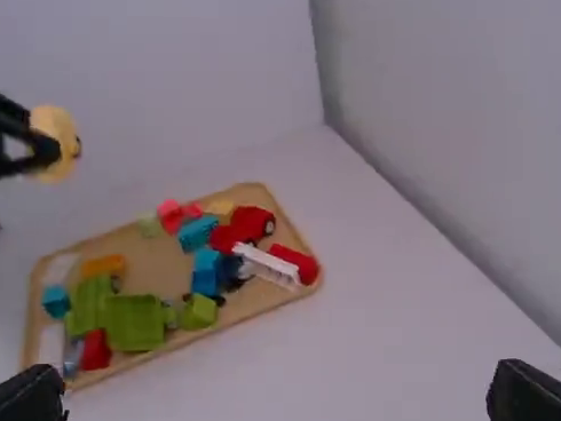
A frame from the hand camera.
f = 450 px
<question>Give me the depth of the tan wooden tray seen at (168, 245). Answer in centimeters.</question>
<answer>66.6 cm</answer>
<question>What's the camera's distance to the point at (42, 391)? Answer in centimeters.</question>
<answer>8.6 cm</answer>
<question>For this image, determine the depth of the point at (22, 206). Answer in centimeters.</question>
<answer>78.1 cm</answer>
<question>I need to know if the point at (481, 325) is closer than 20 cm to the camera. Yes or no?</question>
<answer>no</answer>
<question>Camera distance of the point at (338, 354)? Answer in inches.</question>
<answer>18.9 in</answer>
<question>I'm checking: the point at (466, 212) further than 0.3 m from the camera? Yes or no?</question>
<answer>yes</answer>
